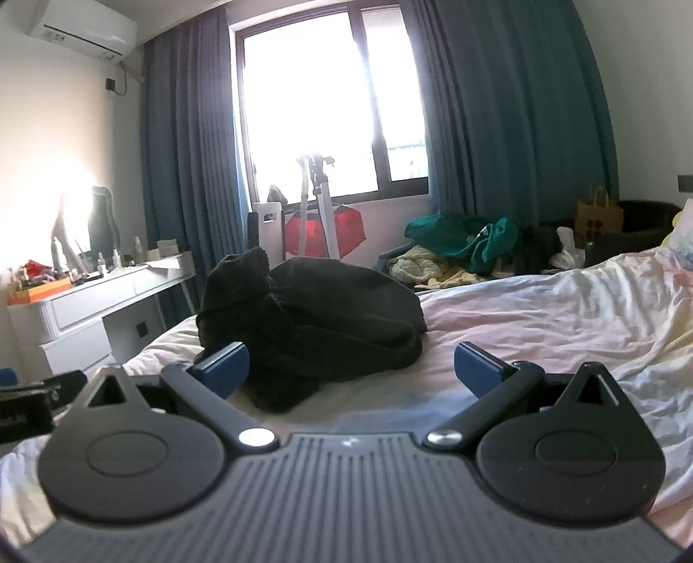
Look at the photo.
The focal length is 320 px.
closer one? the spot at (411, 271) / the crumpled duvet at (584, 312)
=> the crumpled duvet at (584, 312)
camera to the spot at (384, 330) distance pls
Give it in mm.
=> approx. 457 millimeters
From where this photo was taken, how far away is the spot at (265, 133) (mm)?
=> approx. 2093 millimeters
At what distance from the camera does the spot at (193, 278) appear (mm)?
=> approx. 2088 millimeters
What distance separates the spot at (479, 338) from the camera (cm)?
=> approx. 48.6 centimeters
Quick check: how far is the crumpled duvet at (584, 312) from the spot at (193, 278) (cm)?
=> approx. 224.0 centimeters
